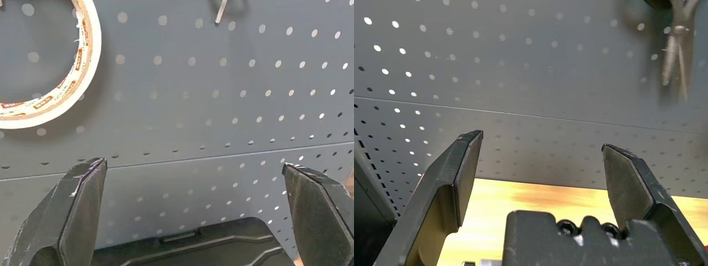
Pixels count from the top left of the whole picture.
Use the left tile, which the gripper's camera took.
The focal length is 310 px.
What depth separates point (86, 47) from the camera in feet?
0.579

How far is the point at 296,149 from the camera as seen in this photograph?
0.310 meters

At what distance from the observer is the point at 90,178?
105mm

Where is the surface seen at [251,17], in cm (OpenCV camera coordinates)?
(5.2, -8.0, 22.2)

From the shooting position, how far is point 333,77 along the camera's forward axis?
0.281 m

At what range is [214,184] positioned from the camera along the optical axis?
0.291 m

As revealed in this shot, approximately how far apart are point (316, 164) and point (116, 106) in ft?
0.765

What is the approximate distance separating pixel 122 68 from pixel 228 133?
4.30 inches

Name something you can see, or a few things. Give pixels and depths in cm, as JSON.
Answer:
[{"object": "black case", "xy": [183, 256], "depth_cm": 27.9}]

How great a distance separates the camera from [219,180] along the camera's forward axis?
290 mm

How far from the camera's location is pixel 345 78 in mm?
288

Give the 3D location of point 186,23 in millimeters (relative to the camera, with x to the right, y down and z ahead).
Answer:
(6, -70, 205)

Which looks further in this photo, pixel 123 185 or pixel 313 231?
pixel 123 185

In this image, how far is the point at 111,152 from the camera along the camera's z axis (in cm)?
23.0

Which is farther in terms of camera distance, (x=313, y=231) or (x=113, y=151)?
(x=113, y=151)

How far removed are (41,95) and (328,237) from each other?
16.7 cm

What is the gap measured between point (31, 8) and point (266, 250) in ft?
0.915

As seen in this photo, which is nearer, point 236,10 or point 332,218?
point 332,218
